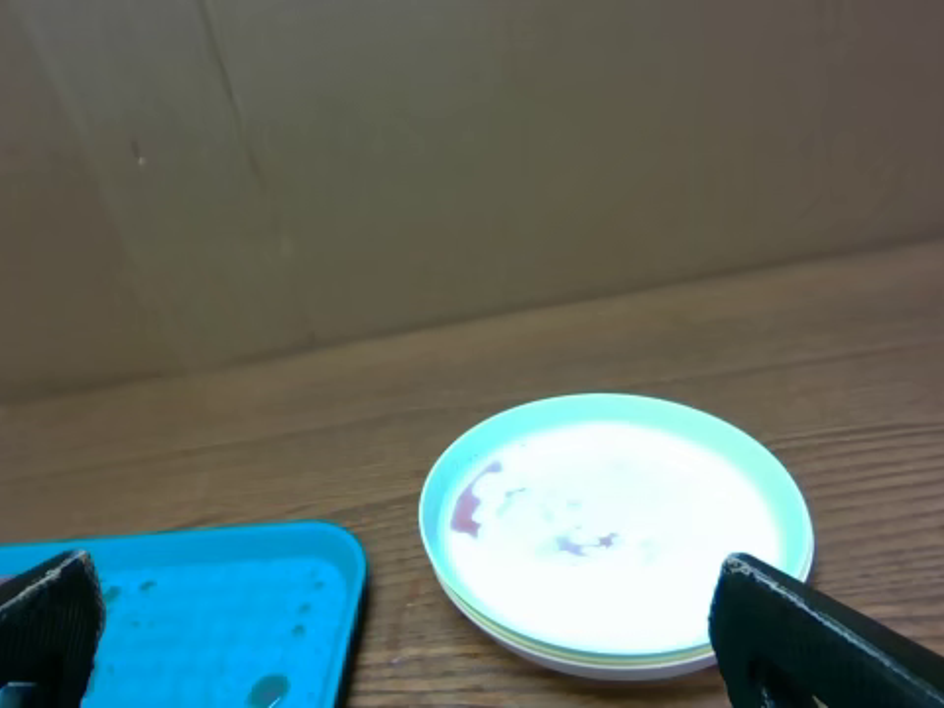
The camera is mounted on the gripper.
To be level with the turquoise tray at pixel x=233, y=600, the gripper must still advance 7.6 inches.
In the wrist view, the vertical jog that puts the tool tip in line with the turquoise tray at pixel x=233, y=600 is 8.0 inches down.
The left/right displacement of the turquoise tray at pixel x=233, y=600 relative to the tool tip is 3.8 inches to the left.
